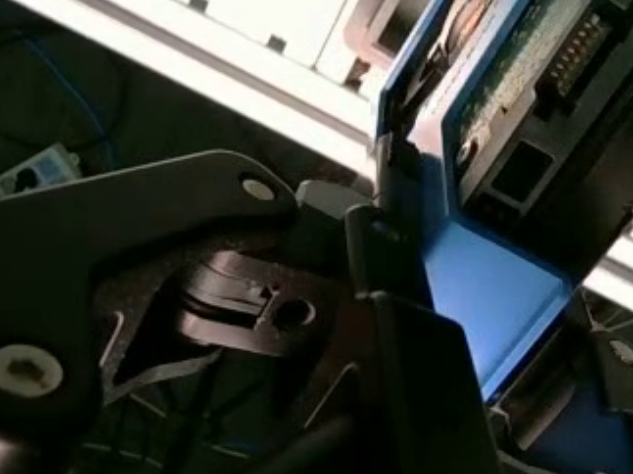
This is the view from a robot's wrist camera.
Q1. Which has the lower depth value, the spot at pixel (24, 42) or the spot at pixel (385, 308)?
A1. The spot at pixel (385, 308)

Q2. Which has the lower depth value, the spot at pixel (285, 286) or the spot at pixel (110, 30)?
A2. The spot at pixel (285, 286)

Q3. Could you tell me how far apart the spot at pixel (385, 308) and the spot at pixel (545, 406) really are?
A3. 1.8 in

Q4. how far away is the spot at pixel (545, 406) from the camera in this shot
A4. 4.8 in

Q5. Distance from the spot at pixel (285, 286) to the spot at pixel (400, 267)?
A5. 0.6 in

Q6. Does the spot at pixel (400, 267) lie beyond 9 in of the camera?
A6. No

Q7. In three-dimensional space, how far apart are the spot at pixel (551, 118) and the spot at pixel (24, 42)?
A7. 51.0 in

